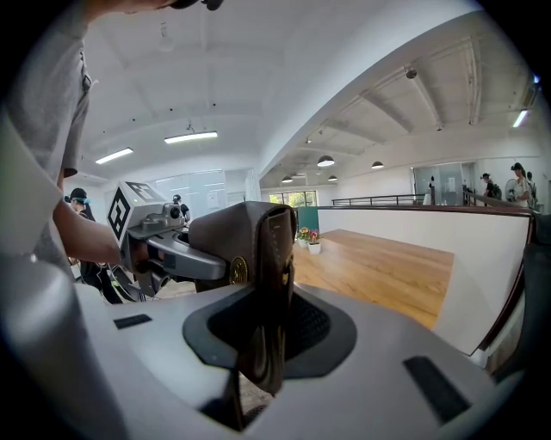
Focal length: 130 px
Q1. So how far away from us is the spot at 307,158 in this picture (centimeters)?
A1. 628 cm

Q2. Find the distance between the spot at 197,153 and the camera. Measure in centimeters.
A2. 339 cm

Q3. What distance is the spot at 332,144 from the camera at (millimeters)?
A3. 5145 mm

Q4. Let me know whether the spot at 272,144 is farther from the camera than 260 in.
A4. no

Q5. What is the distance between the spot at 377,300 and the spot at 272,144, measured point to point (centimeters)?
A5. 318 cm

